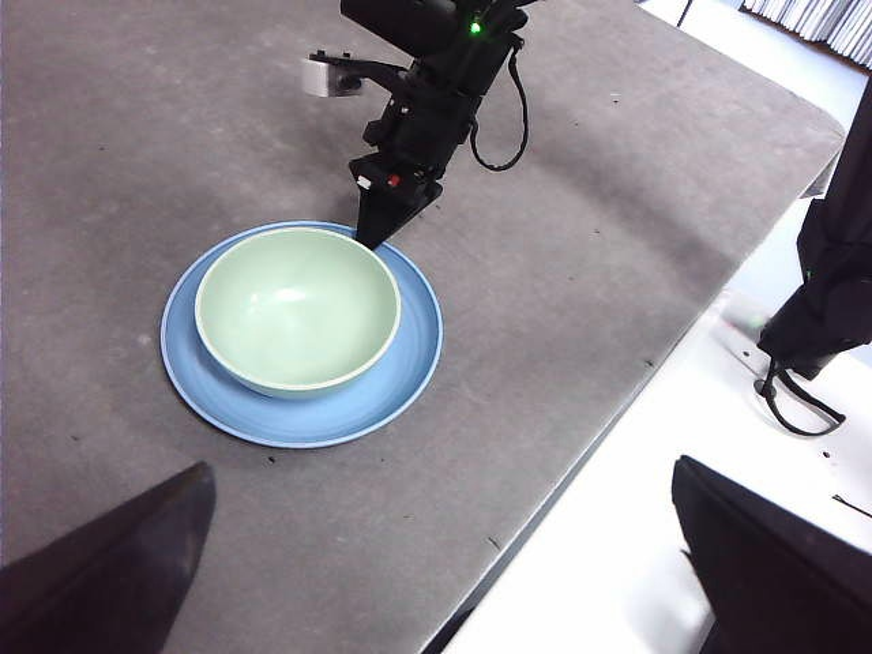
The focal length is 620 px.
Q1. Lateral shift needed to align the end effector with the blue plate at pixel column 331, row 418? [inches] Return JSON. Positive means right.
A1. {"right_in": -3.3}

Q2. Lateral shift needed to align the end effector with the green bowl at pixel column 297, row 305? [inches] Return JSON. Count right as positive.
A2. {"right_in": -4.8}

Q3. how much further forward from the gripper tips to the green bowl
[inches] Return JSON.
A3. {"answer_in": 14.5}

